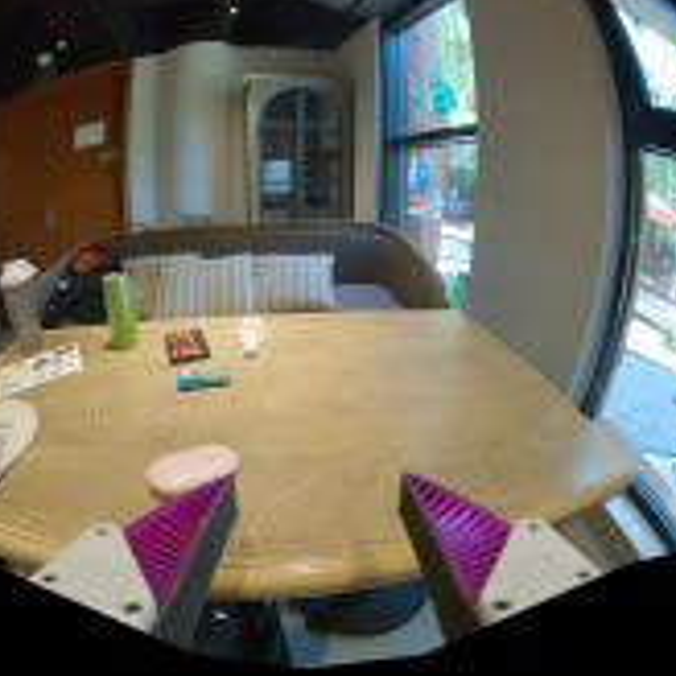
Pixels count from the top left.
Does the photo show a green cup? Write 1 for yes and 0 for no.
1

